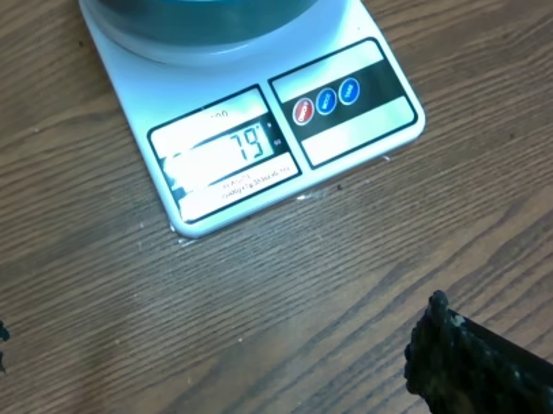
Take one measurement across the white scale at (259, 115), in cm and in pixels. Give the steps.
Actual span ≈ 15.0 cm
Opposite edges: (127, 117), (368, 15)
Span in pixels = √((368 − 127)² + (117 − 15)²) = 262 px
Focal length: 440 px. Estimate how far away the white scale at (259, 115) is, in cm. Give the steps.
Distance = focal length × actual span ÷ span in pixels = 440 × 15.0 ÷ 262 = 25.2 cm
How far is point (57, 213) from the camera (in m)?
0.248
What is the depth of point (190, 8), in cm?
17.3
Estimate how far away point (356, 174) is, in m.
0.251
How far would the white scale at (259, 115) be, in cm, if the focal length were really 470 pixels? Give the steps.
Distance = focal length × actual span ÷ span in pixels = 470 × 15.0 ÷ 262 = 26.9 cm
